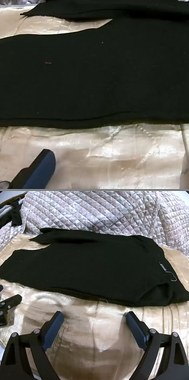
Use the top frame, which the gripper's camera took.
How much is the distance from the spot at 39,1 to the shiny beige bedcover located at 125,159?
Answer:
44.1 cm
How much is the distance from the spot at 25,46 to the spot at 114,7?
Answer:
15.6 cm
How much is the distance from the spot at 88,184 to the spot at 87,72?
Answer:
10.9 cm
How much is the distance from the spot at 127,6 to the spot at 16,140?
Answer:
25.1 cm
